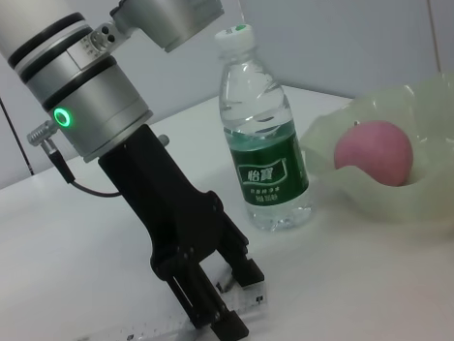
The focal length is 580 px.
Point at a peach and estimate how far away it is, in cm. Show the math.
Location: (374, 153)
Edge pixels: (341, 138), (411, 162)
Size in the image = sqrt((411 - 341)**2 + (162 - 138)**2) = 74 px
Real size ~ 6.2 cm
Distance from the camera = focal length * real size / size in the image = 580 * 6.2 / 74 = 48.6 cm
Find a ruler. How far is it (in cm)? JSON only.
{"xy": [151, 336], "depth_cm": 42.9}
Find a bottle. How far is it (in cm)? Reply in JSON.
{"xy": [262, 150], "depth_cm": 48.7}
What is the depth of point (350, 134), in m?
0.522
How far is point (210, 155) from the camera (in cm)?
73.6
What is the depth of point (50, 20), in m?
0.369
